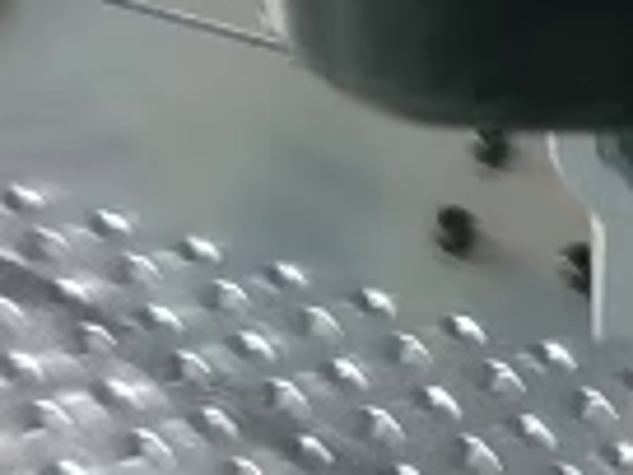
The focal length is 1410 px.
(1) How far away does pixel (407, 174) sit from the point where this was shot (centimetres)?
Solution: 33.3 centimetres from the camera.
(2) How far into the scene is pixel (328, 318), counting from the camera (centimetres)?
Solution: The camera is 30.4 centimetres from pixel (328, 318).
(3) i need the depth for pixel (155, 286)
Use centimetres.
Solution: Approximately 31.0 centimetres.
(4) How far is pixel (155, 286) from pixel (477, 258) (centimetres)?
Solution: Best guess: 7.0 centimetres.
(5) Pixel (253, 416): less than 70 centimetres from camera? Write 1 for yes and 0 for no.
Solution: 1
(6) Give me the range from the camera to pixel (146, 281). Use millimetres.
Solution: Pixel (146, 281) sits about 311 millimetres away.
